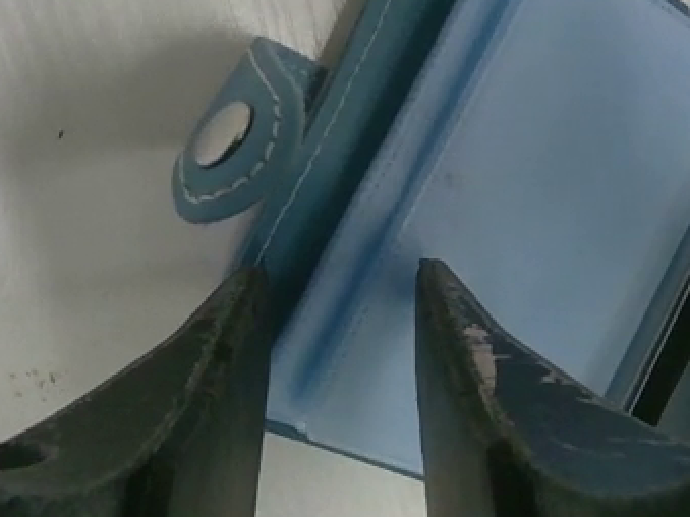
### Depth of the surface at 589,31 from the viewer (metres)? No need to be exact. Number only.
0.16

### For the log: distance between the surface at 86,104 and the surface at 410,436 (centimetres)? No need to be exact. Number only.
8

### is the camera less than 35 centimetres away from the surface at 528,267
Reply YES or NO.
YES

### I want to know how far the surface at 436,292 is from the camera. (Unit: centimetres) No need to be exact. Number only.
13

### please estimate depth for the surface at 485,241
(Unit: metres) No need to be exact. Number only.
0.16

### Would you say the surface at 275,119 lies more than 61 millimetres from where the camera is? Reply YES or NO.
YES

